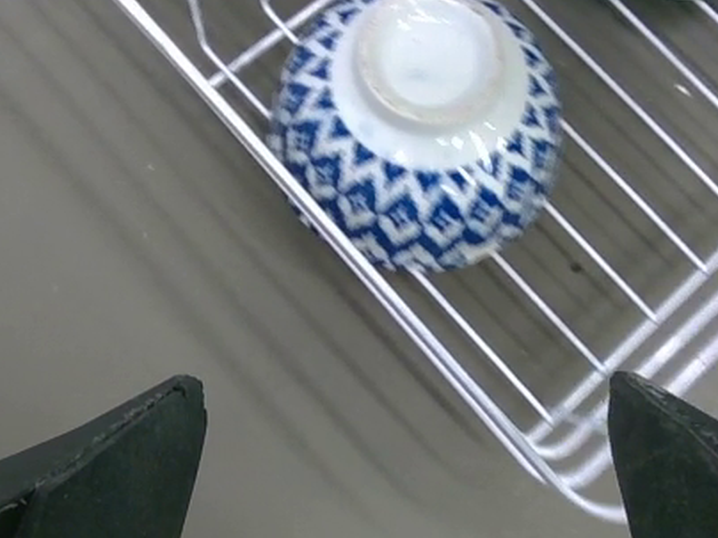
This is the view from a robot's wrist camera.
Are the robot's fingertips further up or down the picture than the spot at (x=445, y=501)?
up
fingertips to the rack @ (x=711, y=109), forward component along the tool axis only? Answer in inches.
7.5
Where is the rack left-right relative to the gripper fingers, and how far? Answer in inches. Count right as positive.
5.5
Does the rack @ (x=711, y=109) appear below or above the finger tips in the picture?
above
